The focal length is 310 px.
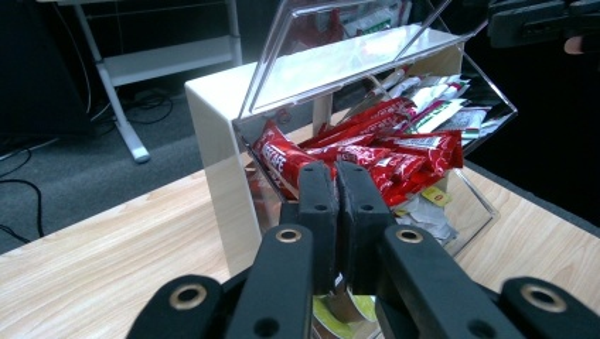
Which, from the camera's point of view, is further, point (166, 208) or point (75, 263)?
point (166, 208)

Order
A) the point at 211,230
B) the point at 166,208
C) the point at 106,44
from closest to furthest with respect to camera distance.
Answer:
1. the point at 211,230
2. the point at 166,208
3. the point at 106,44

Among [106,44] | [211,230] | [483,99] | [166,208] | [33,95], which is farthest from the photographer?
[106,44]

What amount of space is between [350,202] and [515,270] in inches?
16.63

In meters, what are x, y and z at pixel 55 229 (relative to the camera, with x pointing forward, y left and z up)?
(1.186, 0.949, -0.237)

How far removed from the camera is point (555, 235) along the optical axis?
43.4 centimetres

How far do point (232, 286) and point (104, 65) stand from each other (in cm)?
177.0

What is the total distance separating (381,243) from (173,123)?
1881 mm

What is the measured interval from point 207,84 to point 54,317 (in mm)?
321

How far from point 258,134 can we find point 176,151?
1521 mm

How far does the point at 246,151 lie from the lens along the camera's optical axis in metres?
0.182

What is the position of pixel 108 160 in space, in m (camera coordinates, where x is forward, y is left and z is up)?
(1.511, 0.945, 0.043)

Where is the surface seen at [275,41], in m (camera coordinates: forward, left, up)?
(0.121, 0.009, 0.051)

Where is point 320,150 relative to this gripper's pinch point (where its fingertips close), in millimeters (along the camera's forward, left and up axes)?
(73, -2, 18)

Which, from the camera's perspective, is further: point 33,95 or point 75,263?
point 33,95

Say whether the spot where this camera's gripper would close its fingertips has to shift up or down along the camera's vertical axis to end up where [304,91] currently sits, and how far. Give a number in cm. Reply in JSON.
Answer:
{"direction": "up", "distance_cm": 5.5}

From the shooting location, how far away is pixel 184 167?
58.72 inches

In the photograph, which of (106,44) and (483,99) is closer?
(483,99)

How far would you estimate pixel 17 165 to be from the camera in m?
1.452

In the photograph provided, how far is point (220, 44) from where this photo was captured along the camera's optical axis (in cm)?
184.4

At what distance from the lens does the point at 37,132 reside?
145.1cm

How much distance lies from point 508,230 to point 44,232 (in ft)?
4.880

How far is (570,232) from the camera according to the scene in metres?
0.437

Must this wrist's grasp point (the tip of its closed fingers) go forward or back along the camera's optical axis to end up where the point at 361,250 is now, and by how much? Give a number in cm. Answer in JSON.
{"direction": "back", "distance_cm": 3.3}

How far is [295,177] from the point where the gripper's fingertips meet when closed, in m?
0.023

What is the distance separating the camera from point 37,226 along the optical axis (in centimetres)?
119.4

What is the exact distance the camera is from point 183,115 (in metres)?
1.853
